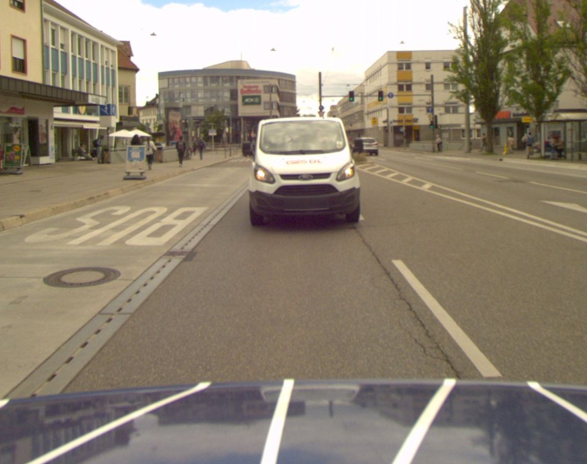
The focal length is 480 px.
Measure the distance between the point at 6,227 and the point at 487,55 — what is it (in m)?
36.2

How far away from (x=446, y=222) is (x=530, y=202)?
11.0 ft

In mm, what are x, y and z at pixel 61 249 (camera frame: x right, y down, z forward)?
(-3571, 221, 7504)

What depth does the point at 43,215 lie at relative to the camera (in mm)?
9609

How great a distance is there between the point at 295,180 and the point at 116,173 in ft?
49.2

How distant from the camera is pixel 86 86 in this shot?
3380 cm

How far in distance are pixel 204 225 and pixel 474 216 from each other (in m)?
5.24

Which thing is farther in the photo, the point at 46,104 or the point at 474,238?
the point at 46,104

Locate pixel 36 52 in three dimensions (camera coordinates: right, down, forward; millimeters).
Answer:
(-12818, -8918, 22398)

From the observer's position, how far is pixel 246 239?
821 cm

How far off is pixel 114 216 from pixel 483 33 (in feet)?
112

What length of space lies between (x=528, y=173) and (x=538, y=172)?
141cm

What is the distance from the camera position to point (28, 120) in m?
22.5

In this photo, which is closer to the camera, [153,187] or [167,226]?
[167,226]

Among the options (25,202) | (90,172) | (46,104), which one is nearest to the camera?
(25,202)

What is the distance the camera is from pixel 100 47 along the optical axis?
117 feet

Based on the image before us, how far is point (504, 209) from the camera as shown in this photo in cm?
996

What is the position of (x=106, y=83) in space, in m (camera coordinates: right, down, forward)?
(-15.32, -12.17, 37.32)

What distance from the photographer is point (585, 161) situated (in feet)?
83.8

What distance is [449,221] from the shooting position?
913cm

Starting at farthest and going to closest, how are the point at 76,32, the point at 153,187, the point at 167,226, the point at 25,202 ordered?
1. the point at 76,32
2. the point at 153,187
3. the point at 25,202
4. the point at 167,226

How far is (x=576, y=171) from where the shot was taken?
20.3m

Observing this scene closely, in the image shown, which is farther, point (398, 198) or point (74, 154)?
point (74, 154)
